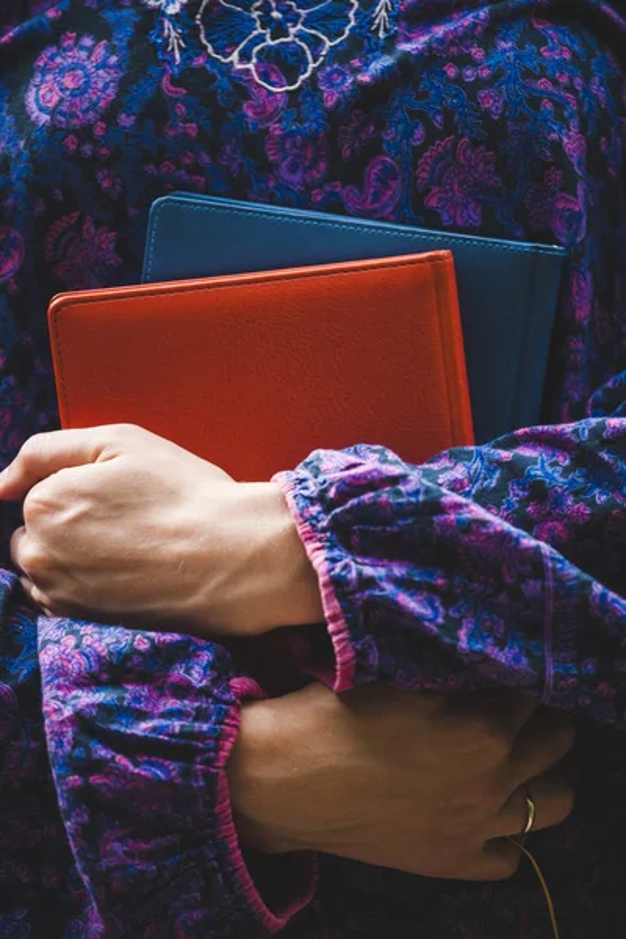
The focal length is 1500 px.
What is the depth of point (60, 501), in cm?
50.8
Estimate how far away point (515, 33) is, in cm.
56.2
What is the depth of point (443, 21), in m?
0.569
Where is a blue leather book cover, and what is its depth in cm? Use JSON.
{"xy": [326, 238], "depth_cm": 53.9}
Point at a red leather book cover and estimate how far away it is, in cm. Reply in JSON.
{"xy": [274, 362], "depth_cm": 53.3}
